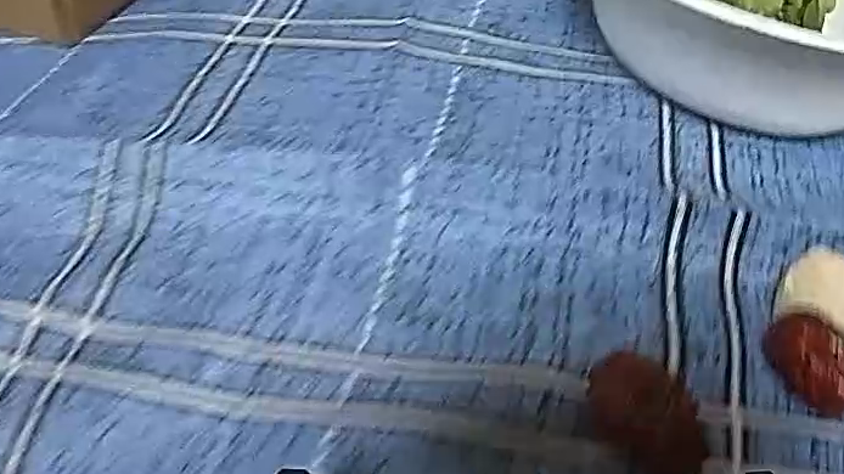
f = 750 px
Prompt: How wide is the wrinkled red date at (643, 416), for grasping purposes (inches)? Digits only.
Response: 0.8

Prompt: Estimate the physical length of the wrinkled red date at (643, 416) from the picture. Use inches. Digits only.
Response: 1.2

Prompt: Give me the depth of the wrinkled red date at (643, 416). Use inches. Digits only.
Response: 5.7

